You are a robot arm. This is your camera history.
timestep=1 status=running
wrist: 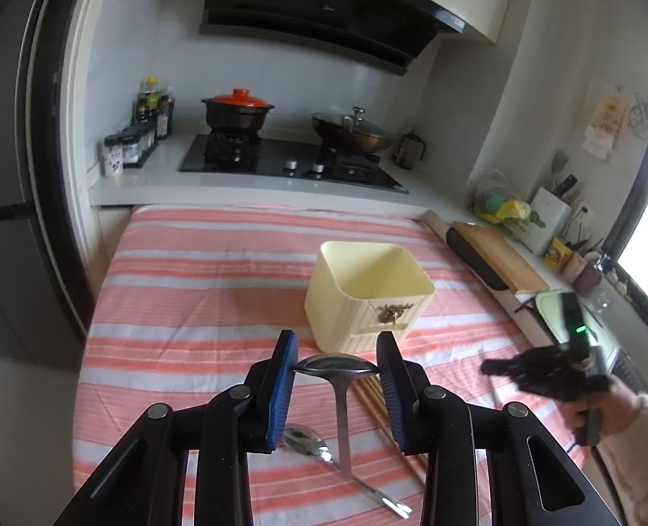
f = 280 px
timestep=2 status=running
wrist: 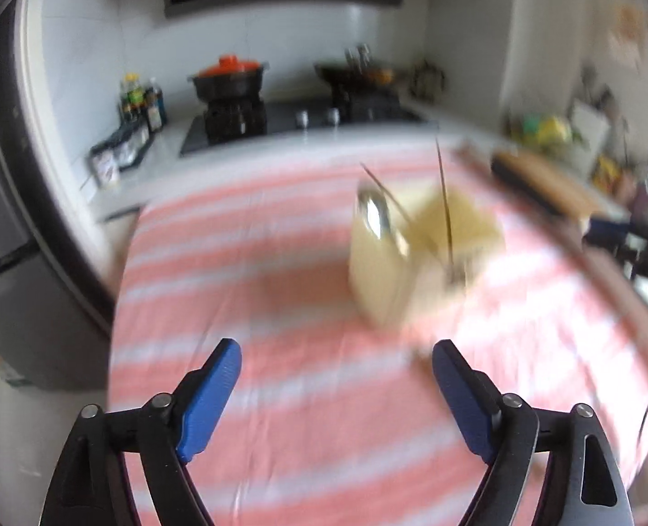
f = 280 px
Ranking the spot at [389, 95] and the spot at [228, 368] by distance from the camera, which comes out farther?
spot at [389, 95]
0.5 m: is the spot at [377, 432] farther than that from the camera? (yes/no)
no
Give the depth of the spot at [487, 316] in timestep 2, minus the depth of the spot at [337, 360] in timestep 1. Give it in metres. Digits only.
0.222
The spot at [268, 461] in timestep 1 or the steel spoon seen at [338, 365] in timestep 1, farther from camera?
spot at [268, 461] in timestep 1
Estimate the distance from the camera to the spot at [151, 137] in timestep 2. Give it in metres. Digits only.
0.735
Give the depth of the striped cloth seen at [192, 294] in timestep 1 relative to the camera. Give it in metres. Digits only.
0.430
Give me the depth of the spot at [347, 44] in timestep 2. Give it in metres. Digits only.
0.887
